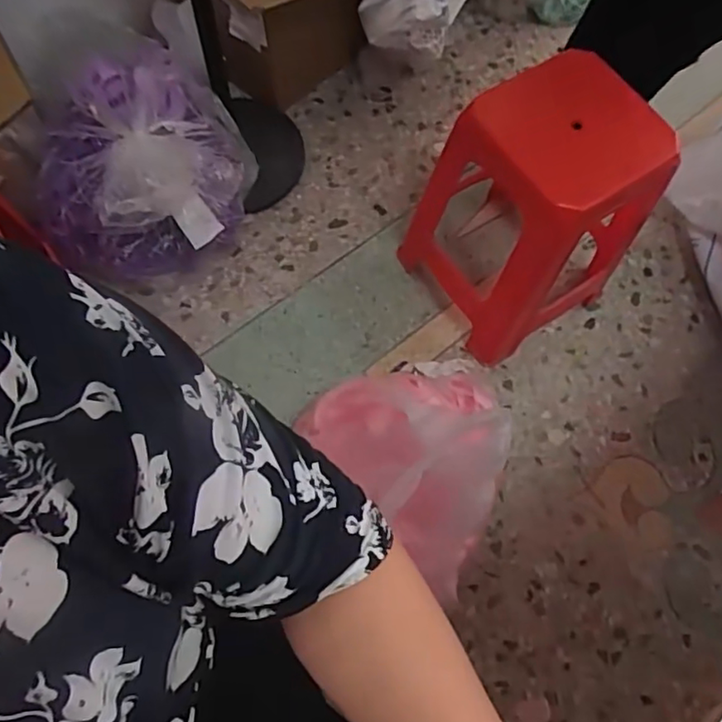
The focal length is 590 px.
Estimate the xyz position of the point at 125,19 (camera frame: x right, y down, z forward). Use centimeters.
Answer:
(-58.4, -84.6, 145.5)

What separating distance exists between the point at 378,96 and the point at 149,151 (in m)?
0.692

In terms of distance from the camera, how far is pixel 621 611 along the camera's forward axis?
1.071 m

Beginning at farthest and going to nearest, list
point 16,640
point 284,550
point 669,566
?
1. point 669,566
2. point 284,550
3. point 16,640

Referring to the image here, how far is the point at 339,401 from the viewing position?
1096 mm

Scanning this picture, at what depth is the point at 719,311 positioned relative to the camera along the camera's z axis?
1.349 meters

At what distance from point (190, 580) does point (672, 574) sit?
1.090 metres

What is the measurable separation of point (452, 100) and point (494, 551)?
3.859ft

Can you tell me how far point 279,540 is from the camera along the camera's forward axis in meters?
0.317

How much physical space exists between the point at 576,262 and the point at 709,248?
0.951 ft

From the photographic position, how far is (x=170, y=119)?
1.170 metres

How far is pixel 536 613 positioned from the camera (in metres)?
1.070

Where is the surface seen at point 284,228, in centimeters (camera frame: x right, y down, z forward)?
(-17.9, -31.1, 137.3)

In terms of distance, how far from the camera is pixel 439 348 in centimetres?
129.0

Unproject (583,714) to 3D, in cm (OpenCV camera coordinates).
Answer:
(38.6, 61.4, 101.9)

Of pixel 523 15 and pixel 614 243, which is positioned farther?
pixel 523 15

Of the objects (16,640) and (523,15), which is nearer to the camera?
(16,640)

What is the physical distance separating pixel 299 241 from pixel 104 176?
431 mm

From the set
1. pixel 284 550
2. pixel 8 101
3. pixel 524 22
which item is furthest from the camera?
pixel 524 22

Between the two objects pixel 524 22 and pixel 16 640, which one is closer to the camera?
pixel 16 640

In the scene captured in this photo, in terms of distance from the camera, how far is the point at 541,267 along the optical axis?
42.82 inches

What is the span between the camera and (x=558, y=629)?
106.4 centimetres

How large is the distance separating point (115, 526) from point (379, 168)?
4.341 ft
